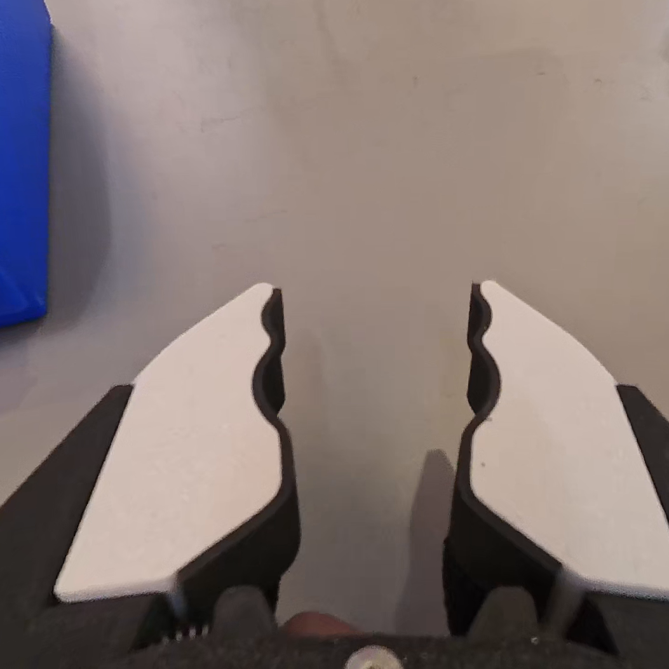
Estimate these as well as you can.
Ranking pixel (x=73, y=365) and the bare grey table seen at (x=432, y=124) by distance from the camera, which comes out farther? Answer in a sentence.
The bare grey table seen at (x=432, y=124) sits farther back.
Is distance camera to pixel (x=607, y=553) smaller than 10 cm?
Yes
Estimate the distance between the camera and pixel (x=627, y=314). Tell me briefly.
Approximately 19.5 cm.
